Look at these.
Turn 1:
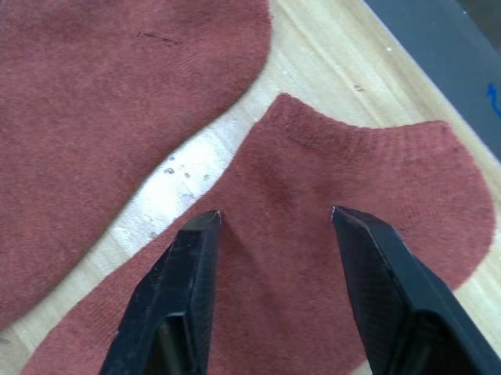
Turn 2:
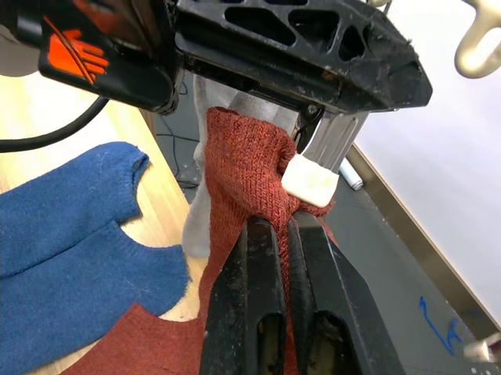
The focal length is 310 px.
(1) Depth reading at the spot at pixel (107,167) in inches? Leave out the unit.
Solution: 12.2
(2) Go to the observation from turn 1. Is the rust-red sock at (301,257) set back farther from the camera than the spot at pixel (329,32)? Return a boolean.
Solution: False
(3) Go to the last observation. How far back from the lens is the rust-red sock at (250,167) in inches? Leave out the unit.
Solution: 3.6
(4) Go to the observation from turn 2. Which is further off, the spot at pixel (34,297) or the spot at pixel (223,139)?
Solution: spot at pixel (34,297)
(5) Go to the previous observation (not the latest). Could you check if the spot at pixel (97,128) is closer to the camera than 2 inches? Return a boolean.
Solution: False
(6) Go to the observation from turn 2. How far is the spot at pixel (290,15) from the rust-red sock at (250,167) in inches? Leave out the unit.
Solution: 1.6
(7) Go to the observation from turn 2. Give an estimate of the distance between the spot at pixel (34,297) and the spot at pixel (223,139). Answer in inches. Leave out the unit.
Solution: 10.0
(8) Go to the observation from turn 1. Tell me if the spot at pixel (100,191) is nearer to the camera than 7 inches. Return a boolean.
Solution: True
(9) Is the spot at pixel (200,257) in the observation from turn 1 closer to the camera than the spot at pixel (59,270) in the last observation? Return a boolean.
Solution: True
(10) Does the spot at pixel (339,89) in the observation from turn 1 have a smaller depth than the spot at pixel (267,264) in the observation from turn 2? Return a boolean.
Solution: False
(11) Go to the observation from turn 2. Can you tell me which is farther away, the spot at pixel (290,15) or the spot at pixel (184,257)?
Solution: spot at pixel (184,257)
